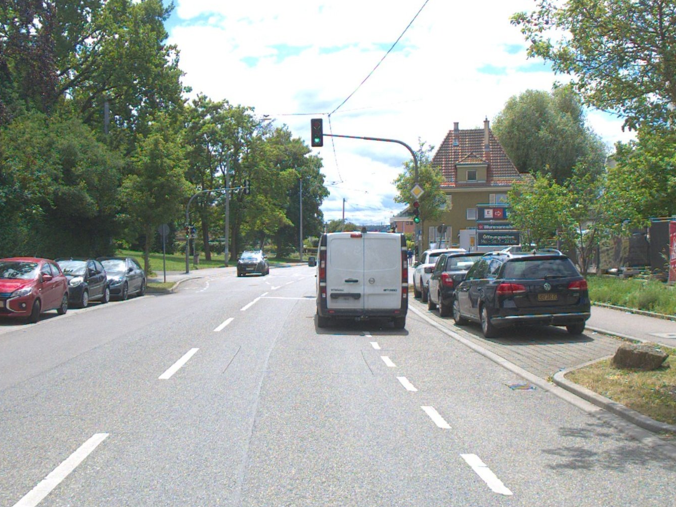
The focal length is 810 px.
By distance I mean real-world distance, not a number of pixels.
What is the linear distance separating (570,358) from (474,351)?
5.63ft

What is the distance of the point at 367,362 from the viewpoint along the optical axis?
11.6 metres

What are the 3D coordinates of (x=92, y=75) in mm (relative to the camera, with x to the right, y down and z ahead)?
(-14668, -10143, 47668)

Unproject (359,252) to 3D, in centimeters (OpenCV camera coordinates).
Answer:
(43, -3, 1623)

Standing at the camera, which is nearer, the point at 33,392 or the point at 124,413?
the point at 124,413

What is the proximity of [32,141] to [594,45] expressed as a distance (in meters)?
28.3

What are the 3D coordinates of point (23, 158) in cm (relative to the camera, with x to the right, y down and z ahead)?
(-1123, -323, 2840)

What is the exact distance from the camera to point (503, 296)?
559 inches

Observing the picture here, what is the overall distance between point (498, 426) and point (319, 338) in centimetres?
764

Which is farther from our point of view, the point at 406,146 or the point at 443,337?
the point at 406,146

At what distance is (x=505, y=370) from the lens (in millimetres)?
11100

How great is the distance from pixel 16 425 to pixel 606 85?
676 centimetres

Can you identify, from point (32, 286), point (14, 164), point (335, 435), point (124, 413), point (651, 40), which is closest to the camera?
point (335, 435)

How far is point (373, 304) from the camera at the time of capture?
53.2 ft

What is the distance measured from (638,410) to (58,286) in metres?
16.7

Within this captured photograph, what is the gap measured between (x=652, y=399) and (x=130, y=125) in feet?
127

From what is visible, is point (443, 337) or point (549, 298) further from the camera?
point (443, 337)

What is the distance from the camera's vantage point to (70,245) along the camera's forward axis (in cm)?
3380

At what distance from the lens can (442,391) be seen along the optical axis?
929 centimetres

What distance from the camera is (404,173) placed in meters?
34.3

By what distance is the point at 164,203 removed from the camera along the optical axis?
3569cm

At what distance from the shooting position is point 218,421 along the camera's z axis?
7350 millimetres

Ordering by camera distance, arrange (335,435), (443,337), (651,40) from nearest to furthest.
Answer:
(335,435), (651,40), (443,337)
